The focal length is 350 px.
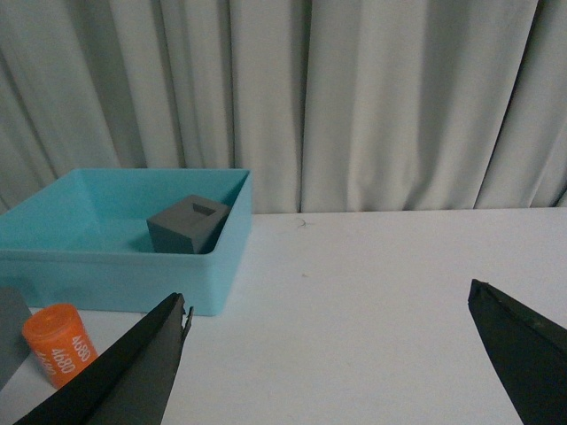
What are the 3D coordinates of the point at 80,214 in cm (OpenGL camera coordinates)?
(-35.8, 0.4, -61.6)

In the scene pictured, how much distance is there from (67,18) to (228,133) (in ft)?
0.876

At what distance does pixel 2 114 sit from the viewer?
562 mm

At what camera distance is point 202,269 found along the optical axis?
38.9cm

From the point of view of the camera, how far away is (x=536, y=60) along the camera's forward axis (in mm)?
495

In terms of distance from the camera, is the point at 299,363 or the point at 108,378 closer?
the point at 108,378

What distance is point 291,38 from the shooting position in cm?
49.1

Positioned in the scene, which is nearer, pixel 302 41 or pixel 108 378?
pixel 108 378

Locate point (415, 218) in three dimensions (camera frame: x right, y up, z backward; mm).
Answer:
(235, -3, -628)

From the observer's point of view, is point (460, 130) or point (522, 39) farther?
point (460, 130)

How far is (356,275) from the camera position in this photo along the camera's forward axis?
0.503 m

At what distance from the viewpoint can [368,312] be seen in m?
0.441

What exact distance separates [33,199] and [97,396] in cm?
57.4

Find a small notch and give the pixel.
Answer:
[188, 312]

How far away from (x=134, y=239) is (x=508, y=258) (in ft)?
1.947

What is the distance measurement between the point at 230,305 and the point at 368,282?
191mm

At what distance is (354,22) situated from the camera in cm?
46.0

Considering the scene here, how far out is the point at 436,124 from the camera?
1.838 feet
